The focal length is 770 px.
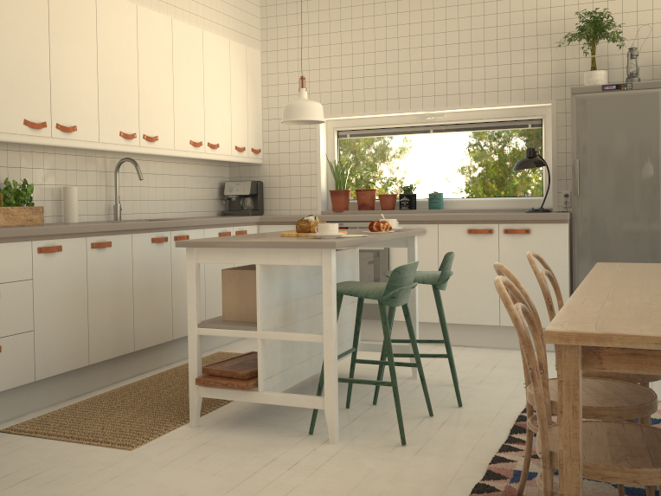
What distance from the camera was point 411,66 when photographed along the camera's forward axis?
19.6 feet

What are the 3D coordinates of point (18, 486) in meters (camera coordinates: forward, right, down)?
(2.82, -1.15, 0.88)

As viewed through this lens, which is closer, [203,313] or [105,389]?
[105,389]

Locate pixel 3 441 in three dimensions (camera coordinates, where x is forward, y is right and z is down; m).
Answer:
(3.36, -1.44, 0.85)

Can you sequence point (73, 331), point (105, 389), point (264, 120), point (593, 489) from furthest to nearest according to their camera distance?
point (264, 120) → point (105, 389) → point (73, 331) → point (593, 489)

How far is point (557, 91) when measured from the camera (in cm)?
559

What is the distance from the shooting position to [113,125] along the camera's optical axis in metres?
4.65

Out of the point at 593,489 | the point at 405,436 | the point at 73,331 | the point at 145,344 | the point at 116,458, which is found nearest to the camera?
the point at 593,489

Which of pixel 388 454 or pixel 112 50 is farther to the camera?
pixel 112 50

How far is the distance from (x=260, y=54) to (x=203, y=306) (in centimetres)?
240

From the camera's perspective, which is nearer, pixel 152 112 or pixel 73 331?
pixel 73 331

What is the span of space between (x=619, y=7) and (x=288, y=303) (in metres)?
3.42

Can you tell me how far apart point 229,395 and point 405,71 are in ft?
11.2

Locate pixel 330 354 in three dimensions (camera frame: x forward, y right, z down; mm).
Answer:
(3274, 1, 450)

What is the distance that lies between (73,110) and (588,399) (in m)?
3.22

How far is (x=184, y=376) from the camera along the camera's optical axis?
4.56m

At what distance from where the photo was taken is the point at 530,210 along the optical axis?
5.50 meters

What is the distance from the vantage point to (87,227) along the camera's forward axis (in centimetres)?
407

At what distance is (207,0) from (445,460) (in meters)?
3.97

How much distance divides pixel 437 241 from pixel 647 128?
1.53m

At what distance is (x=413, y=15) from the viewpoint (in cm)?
595

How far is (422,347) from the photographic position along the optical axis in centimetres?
544

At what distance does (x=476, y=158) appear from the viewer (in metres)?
6.02
